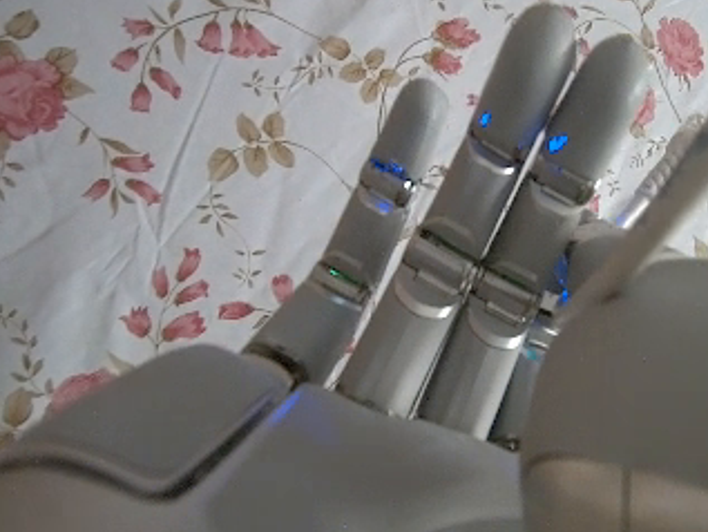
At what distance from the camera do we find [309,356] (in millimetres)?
108

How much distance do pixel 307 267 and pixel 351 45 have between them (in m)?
0.18

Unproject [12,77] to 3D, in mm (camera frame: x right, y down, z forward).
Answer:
(-224, -116, 413)

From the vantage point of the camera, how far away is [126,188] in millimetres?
403

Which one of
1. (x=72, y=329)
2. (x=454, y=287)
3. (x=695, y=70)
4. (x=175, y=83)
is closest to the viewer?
(x=454, y=287)

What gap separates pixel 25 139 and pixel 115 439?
1.308ft

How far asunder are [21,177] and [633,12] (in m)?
0.55

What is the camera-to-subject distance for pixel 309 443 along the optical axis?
0.225 ft

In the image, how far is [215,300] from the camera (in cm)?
39.2

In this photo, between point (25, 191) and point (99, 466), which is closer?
point (99, 466)

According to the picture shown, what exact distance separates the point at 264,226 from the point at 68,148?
13.6 centimetres

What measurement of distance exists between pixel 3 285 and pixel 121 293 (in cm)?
6.7

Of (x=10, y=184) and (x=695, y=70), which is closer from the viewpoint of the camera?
(x=10, y=184)

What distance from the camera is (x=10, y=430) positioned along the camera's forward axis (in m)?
0.36

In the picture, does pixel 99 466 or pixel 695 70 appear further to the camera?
pixel 695 70

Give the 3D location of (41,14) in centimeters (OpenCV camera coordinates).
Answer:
(-21.0, -16.1, 42.5)

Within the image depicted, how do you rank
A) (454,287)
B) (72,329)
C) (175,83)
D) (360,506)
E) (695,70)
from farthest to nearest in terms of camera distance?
(695,70) → (175,83) → (72,329) → (454,287) → (360,506)

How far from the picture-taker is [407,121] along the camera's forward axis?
127mm

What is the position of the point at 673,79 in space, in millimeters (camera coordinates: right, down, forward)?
(332, -182, 473)

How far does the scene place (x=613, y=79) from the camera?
9.9cm

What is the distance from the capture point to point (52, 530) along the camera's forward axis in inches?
2.21

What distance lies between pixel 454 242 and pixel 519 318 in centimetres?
2.2

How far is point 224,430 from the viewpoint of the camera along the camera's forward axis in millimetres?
70
